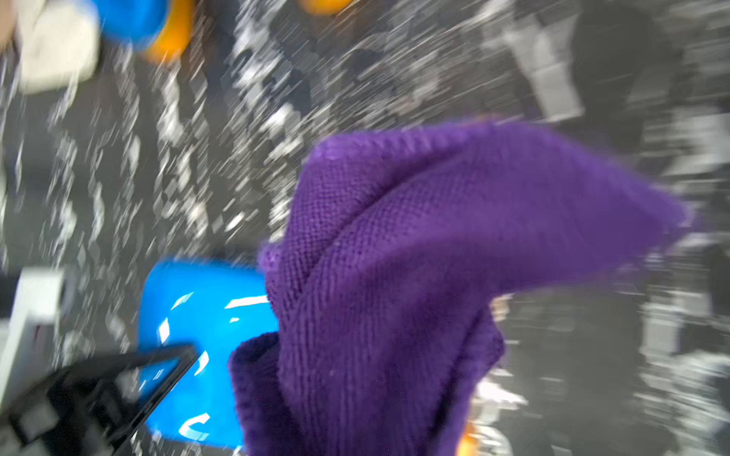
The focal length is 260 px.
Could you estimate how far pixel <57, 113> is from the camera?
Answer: 311 mm
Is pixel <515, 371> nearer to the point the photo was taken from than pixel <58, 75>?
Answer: Yes
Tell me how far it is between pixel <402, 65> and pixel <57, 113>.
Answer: 413 mm
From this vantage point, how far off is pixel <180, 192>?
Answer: 271 mm
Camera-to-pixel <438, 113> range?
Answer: 210 mm
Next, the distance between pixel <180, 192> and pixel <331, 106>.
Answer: 181 mm
